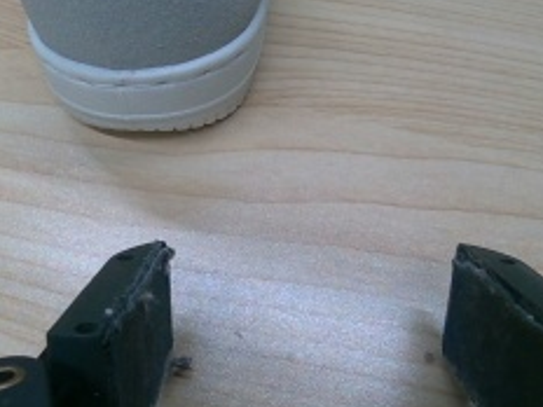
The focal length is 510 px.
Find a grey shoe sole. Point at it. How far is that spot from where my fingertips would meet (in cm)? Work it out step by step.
Where the fingertips would meet: pixel (308, 293), depth ≈ 11.2 cm
Grey shoe sole: pixel (174, 97), depth ≈ 11.9 cm
Forward = object depth - fingertip depth = 11.9 - 11.2 = 0.7 cm
Right of the fingertips ≈ -3.1 cm
Down from the fingertips ≈ -4.6 cm
Distance = sqrt(forward^2 + right^2 + down^2) = sqrt(0.7^2 + (-3.1)^2 + (-4.6)^2) = 5.6 cm
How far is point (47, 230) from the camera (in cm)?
12.0
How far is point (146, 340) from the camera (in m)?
0.073
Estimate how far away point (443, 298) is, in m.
0.112
